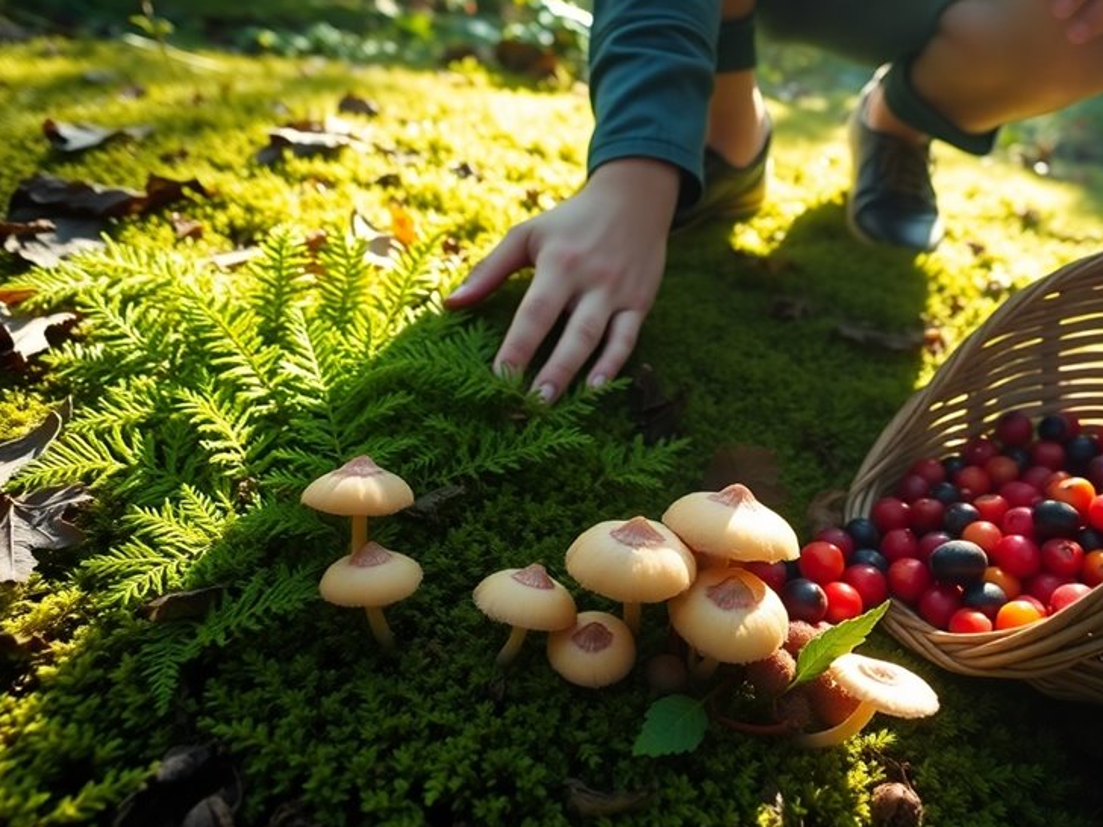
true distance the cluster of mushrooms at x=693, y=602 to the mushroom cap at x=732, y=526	1.5 inches
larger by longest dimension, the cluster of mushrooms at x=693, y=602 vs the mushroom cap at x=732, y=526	the cluster of mushrooms
